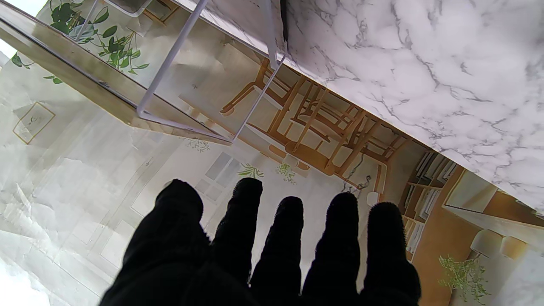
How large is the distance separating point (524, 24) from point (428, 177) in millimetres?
718

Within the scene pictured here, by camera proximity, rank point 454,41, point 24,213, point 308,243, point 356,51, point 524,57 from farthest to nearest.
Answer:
point 24,213, point 308,243, point 356,51, point 454,41, point 524,57

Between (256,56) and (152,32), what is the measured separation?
355 mm

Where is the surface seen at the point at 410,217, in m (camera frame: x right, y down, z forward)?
(0.444, 0.169, 0.713)

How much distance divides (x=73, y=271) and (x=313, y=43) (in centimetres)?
87.2

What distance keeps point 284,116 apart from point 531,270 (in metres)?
0.848

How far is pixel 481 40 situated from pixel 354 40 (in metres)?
0.114

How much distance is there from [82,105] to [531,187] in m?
1.105

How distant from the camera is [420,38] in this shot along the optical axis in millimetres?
195

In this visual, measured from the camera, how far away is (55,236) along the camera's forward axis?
685 millimetres

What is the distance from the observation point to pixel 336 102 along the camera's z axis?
2.536ft

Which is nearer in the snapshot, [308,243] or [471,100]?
[471,100]

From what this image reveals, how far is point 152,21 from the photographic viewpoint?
770mm

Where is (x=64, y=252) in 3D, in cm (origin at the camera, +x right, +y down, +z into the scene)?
(-60.0, 26.7, 67.9)

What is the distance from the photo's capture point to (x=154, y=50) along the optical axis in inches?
30.36

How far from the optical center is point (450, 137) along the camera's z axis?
323mm

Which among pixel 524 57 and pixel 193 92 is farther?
pixel 193 92

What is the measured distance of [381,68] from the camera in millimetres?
272

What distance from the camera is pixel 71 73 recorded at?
6.12 inches

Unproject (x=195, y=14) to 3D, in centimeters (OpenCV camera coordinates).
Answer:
(-4.5, -9.2, 14.4)

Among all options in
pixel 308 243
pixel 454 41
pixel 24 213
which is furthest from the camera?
pixel 24 213

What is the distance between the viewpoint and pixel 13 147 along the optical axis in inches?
29.51
